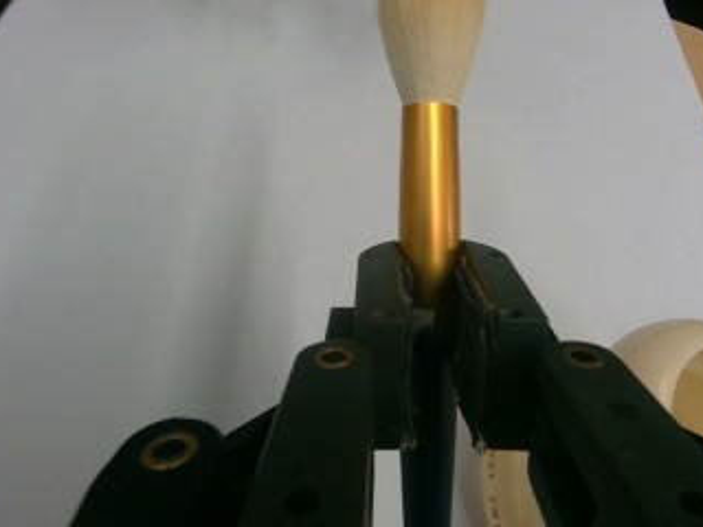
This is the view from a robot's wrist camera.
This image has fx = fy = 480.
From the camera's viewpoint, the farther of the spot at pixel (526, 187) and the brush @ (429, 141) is the spot at pixel (526, 187).
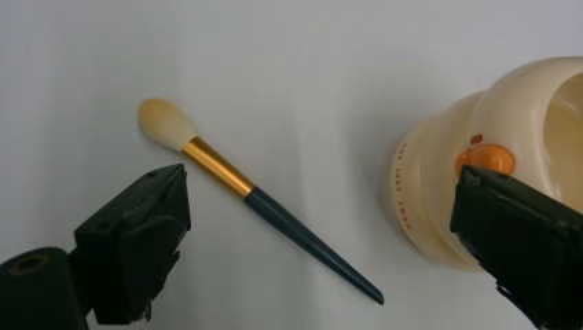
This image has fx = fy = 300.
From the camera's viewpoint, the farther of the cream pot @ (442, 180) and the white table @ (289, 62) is the white table.
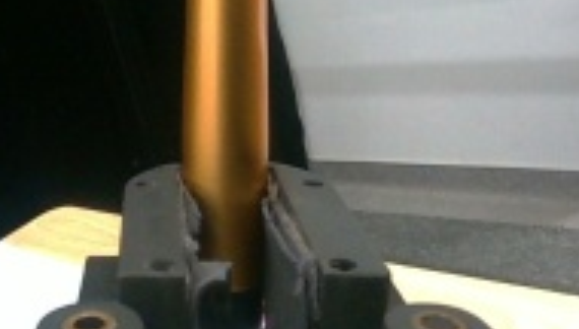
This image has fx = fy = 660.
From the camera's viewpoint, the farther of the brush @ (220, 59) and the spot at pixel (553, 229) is the spot at pixel (553, 229).
